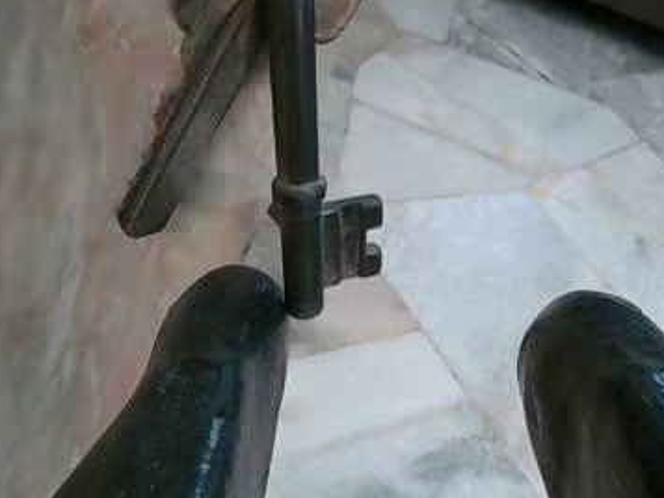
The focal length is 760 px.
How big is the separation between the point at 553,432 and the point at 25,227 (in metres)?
0.228

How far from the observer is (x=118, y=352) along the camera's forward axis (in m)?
0.427

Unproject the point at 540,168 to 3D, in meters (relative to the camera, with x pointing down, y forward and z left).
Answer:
(-0.136, 1.287, -0.354)

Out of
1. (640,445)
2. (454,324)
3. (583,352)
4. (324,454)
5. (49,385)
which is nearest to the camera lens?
(640,445)

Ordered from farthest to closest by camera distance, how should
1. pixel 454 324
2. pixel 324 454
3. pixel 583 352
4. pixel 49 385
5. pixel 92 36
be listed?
pixel 454 324 → pixel 324 454 → pixel 49 385 → pixel 92 36 → pixel 583 352

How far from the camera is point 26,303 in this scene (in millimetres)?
290

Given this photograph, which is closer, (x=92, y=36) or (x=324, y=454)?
(x=92, y=36)

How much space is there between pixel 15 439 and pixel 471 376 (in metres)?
0.770

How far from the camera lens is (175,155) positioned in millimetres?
103

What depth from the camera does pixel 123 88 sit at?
0.322 meters

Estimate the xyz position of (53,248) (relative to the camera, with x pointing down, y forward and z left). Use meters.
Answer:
(0.000, 0.299, 0.110)

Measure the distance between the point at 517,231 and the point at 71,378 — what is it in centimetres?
93.1

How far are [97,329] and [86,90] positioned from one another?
0.139 metres

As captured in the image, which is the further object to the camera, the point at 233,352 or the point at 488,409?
the point at 488,409

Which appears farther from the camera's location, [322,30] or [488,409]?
[488,409]

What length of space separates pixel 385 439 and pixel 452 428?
0.093 metres

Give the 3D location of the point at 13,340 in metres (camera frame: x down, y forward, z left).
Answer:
(0.036, 0.288, 0.122)

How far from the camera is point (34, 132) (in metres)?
0.258

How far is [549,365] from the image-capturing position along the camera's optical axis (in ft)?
0.315

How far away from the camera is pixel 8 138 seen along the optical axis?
0.242 meters

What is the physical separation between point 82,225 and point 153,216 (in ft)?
0.746

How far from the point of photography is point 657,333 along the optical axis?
0.090m

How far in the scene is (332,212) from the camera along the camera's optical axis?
0.349 feet
